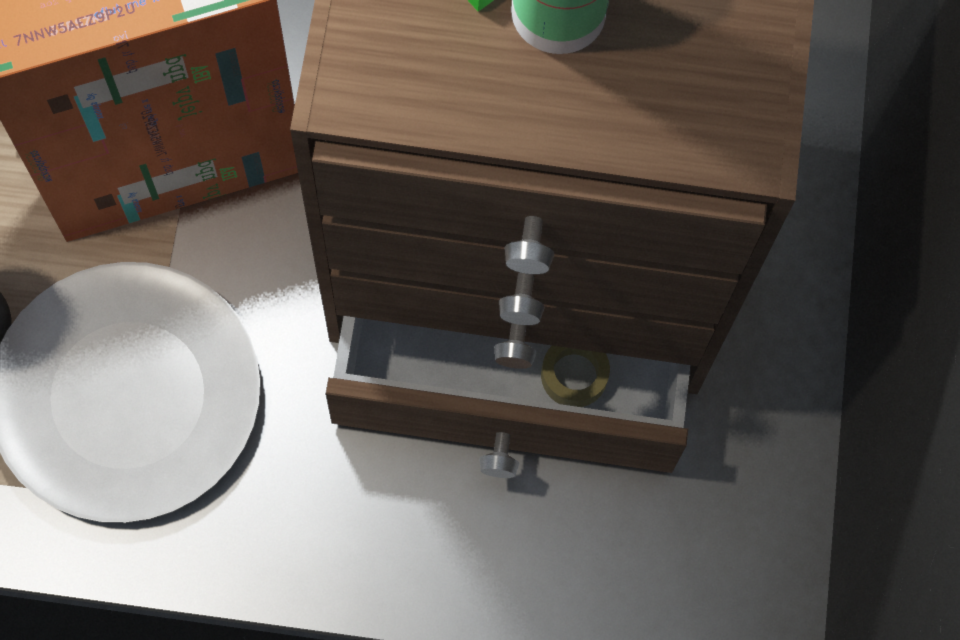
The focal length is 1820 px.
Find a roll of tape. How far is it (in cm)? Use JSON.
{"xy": [572, 394], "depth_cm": 129.2}
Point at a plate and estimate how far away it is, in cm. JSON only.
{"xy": [125, 391], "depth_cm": 131.1}
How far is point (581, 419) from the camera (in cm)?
122.5
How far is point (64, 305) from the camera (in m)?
1.32
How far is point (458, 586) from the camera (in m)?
1.28
